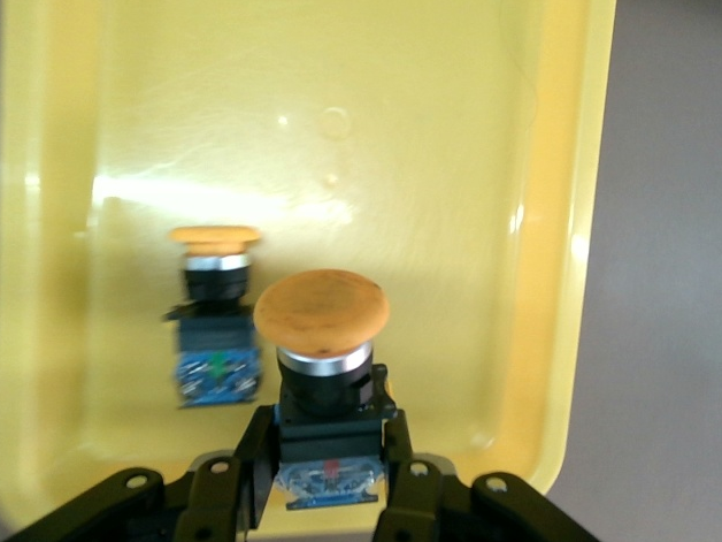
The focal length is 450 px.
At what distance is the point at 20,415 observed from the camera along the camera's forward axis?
0.18m

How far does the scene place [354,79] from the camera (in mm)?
225

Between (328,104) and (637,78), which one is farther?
(637,78)

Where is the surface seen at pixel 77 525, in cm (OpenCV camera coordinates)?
(-6.1, 5.5, 9.5)

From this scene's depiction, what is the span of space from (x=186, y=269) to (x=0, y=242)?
6.9 cm

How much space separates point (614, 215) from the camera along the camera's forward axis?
0.26 m

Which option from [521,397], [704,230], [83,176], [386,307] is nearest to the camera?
[386,307]

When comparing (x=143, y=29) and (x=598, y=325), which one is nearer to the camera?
(x=143, y=29)

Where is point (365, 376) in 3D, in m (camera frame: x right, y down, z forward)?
(0.001, 0.034, 0.143)

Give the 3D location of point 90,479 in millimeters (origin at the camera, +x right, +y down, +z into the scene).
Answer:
(-124, 96, 202)

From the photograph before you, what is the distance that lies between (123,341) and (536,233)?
0.22m

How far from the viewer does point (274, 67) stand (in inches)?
8.49

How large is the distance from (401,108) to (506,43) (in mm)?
71

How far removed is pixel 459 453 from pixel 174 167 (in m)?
0.21

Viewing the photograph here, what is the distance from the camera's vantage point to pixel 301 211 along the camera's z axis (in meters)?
0.22

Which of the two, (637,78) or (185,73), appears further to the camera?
(637,78)

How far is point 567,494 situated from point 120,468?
0.825 feet

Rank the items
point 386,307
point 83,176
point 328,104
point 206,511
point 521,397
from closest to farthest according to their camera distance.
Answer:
point 206,511 < point 386,307 < point 83,176 < point 328,104 < point 521,397

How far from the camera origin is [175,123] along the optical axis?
0.681 ft

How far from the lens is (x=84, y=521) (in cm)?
9.6

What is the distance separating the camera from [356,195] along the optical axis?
0.23 meters

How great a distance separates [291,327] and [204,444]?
132mm

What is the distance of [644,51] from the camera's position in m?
0.26
